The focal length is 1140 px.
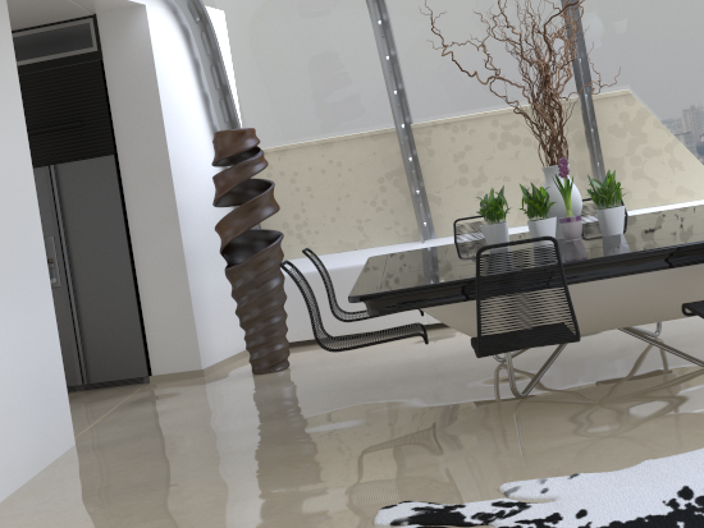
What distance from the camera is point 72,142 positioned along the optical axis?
29.9ft

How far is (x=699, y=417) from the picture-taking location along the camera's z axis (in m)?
4.92

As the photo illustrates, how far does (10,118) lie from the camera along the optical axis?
6.62m

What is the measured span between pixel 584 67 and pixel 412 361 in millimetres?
2910

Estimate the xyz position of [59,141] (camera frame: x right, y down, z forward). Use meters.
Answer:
(-2.28, -0.97, 9.14)

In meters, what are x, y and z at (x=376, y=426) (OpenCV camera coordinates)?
(0.13, 0.84, 5.96)

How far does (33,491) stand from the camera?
19.2ft

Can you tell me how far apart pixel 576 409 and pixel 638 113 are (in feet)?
13.8

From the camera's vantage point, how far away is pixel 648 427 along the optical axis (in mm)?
4908

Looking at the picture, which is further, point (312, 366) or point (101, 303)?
point (101, 303)

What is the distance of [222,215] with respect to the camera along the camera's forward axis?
9.69 m

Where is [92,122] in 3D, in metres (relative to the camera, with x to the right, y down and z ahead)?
(-2.01, -1.11, 9.03)

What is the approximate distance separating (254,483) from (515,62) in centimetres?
510

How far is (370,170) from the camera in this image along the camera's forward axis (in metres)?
9.75

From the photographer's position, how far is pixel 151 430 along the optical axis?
23.0 ft

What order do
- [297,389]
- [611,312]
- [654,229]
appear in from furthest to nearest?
[297,389] → [654,229] → [611,312]

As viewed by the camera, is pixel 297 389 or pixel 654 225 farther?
pixel 297 389

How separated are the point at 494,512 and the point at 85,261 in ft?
19.0

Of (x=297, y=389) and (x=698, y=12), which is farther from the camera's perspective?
(x=698, y=12)

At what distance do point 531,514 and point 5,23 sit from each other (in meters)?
4.46

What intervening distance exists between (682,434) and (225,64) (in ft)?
20.1

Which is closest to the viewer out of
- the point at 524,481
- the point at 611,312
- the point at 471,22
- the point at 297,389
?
the point at 524,481

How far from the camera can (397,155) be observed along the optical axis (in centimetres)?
964
